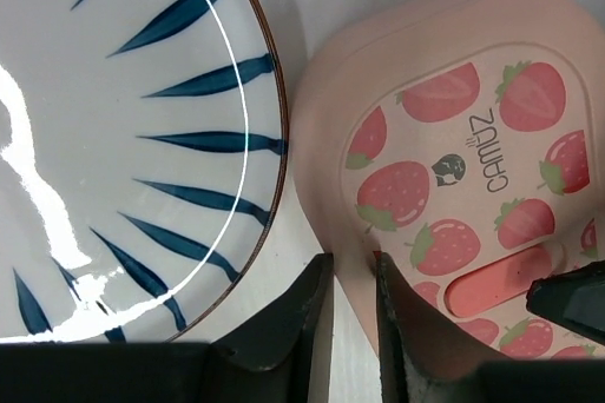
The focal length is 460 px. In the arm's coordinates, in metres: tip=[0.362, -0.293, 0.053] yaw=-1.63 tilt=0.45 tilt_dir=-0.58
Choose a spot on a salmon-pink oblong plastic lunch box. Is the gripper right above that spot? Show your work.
Salmon-pink oblong plastic lunch box: pixel (456, 125)
Spot straight below the gripper: (352, 265)
Offset right in the image ~ 0.031 m
Offset up in the image ~ 0.045 m
Image right, in the arm's axes = (cos(yaw), sin(yaw)) = (cos(-1.63), sin(-1.63)) = (-0.059, -0.998)
Image up, in the arm's axes = (-sin(yaw), cos(yaw)) = (0.998, -0.059)
Move = offset right * image right + offset up * image up = 0.031 * (-0.059, -0.998) + 0.045 * (0.998, -0.059) = (0.043, -0.034) m
New position = tip + move = (0.362, -0.293) + (0.043, -0.034) = (0.405, -0.327) m
Length of the move = sqrt(0.043**2 + (-0.034)**2) = 0.055 m
Lined up (within 0.02 m)? 0.055 >= 0.02, so no
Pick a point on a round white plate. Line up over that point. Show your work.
Round white plate: pixel (126, 127)
Spot straight below the gripper: (352, 265)
Offset right in the image ~ -0.067 m
Offset up in the image ~ 0.040 m
Image right, in the arm's axes = (cos(yaw), sin(yaw)) = (cos(-1.63), sin(-1.63)) = (-0.059, -0.998)
Image up, in the arm's axes = (-sin(yaw), cos(yaw)) = (0.998, -0.059)
Move = offset right * image right + offset up * image up = -0.067 * (-0.059, -0.998) + 0.040 * (0.998, -0.059) = (0.044, 0.065) m
New position = tip + move = (0.362, -0.293) + (0.044, 0.065) = (0.406, -0.228) m
Length of the move = sqrt(0.044**2 + 0.065**2) = 0.078 m
Lined up to begin with (within 0.02 m)? 0.078 >= 0.02, so no
